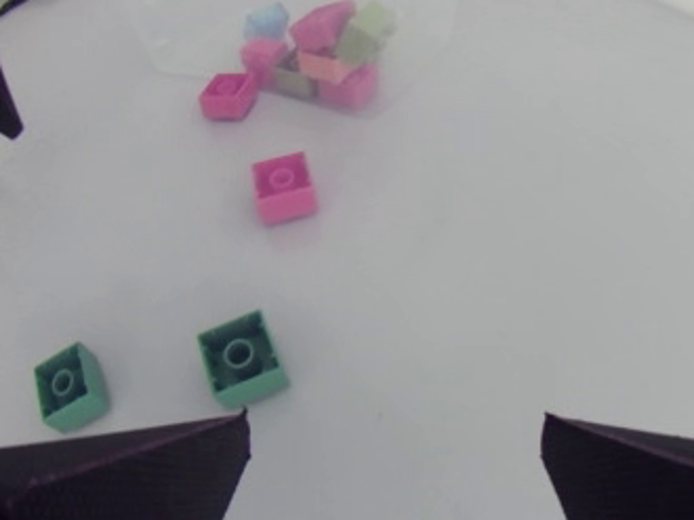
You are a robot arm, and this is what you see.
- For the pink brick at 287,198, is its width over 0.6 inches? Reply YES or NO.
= YES
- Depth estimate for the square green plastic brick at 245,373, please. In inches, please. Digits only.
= 7.6
